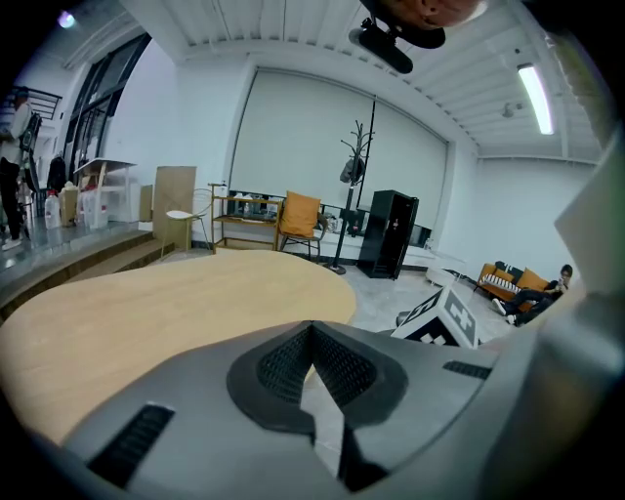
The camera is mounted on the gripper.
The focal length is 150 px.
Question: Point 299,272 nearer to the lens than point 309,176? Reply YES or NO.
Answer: YES

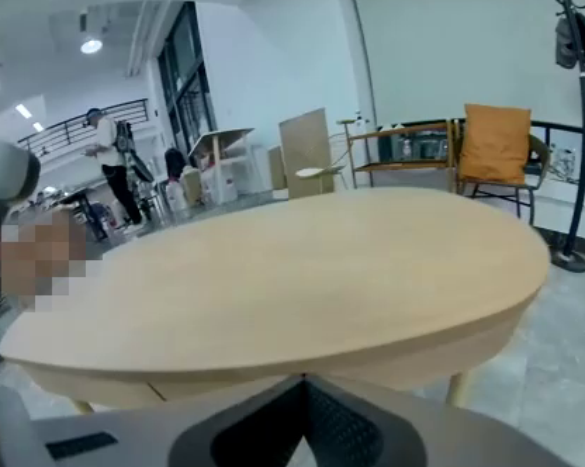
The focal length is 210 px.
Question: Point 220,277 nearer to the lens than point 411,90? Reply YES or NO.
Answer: YES

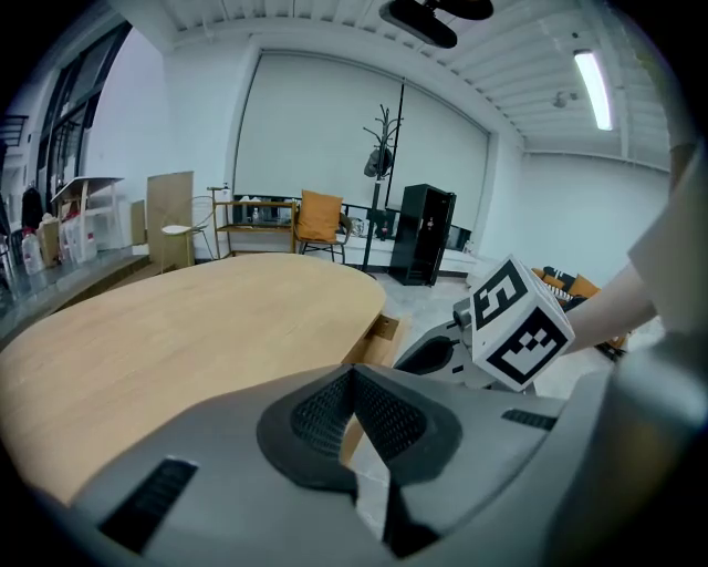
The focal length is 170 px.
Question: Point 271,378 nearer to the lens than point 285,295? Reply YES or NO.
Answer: YES

